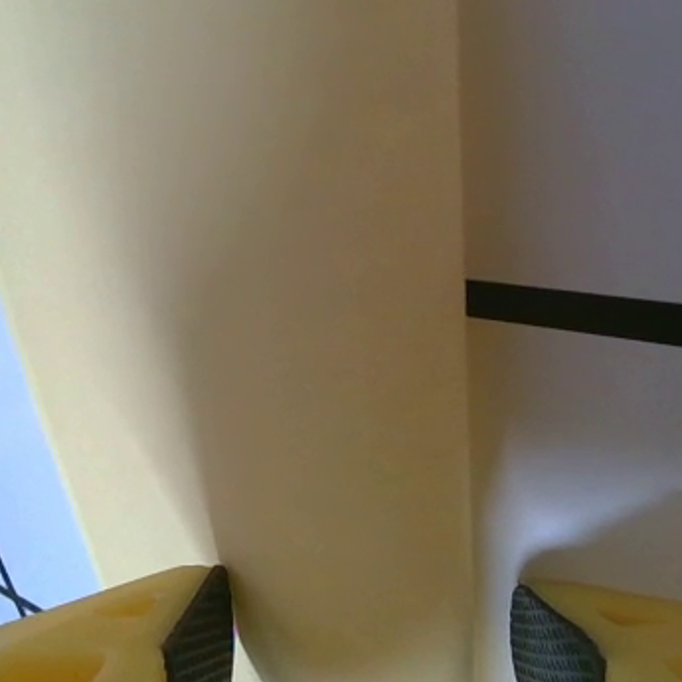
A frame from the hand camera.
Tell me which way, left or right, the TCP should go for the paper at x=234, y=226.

left

